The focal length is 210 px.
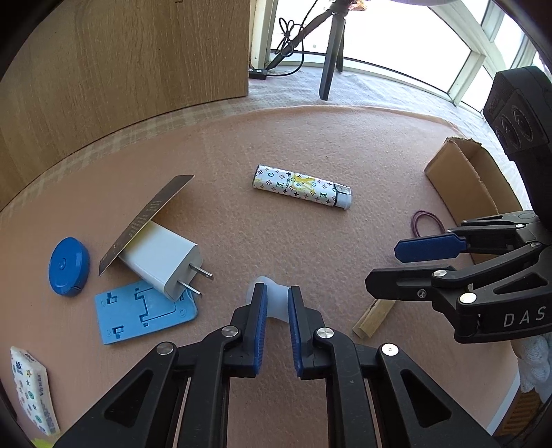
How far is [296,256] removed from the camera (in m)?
0.147

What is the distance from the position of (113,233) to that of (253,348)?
146 mm

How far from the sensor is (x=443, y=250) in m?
0.119

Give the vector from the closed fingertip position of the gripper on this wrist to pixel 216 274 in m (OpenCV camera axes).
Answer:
(-0.040, -0.009, 0.003)

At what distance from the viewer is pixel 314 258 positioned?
5.82 inches

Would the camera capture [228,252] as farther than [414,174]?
No

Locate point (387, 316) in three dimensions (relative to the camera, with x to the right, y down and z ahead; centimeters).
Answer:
(8.2, 6.1, 13.4)

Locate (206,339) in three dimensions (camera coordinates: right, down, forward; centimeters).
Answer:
(-2.6, 3.9, 6.9)

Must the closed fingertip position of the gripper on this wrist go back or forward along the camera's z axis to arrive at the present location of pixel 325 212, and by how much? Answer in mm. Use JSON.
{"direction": "forward", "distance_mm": 36}

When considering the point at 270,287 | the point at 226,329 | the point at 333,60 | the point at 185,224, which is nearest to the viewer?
the point at 226,329

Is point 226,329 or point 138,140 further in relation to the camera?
point 138,140

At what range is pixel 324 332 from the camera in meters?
0.075

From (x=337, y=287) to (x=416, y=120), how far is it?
37.2 cm

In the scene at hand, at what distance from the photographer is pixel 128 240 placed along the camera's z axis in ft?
0.351

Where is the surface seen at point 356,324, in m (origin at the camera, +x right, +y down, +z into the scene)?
(0.054, 0.061, 0.130)

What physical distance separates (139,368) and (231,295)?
8.1 centimetres

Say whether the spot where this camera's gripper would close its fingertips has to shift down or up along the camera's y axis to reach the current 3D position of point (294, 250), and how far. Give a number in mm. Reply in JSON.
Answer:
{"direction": "up", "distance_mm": 24}

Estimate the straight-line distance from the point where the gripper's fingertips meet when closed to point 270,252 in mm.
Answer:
28

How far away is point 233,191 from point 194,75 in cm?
17.1

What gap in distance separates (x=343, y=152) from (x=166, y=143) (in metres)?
0.185

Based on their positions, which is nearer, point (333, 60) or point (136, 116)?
point (136, 116)

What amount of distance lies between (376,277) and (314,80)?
351mm

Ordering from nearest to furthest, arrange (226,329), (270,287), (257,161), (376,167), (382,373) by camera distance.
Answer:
1. (382,373)
2. (226,329)
3. (270,287)
4. (257,161)
5. (376,167)

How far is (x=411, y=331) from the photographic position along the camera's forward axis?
0.426ft

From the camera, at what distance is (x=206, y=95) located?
0.215 meters

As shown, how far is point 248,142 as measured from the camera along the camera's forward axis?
193 mm

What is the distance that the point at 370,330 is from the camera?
127 millimetres
